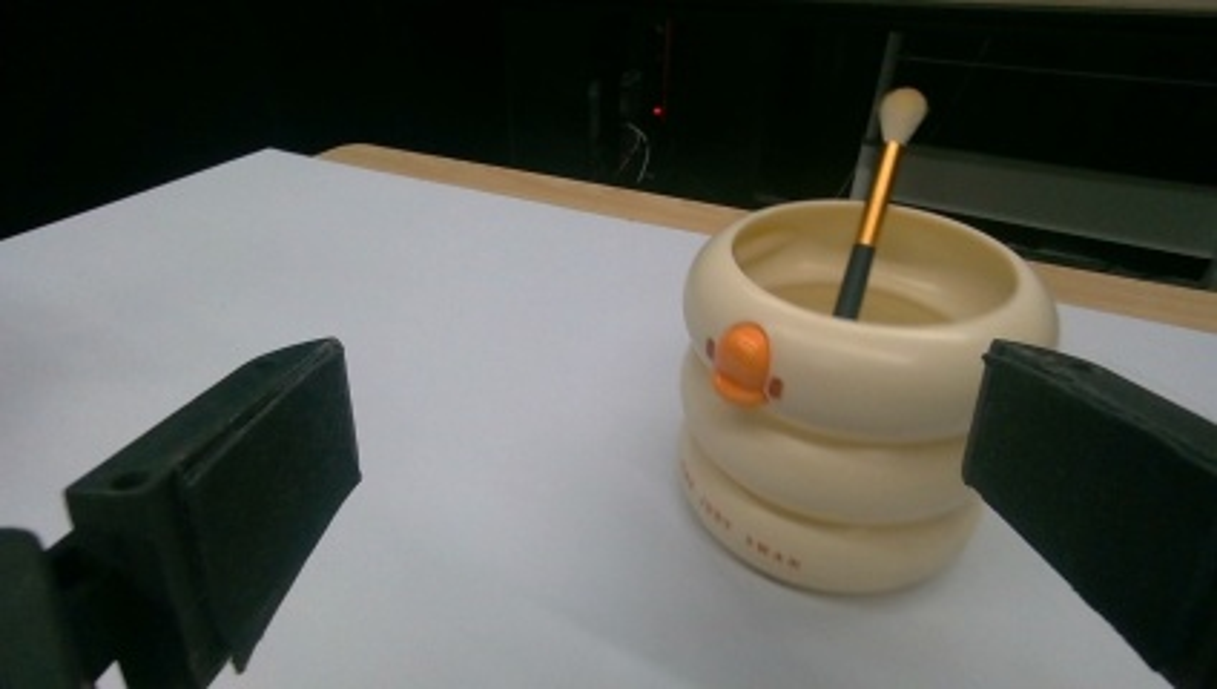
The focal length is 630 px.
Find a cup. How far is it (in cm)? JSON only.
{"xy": [865, 388], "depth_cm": 14.8}
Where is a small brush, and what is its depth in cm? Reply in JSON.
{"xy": [874, 188], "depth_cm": 20.2}
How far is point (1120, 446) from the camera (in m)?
0.060
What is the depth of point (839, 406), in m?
0.152
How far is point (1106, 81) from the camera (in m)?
1.258
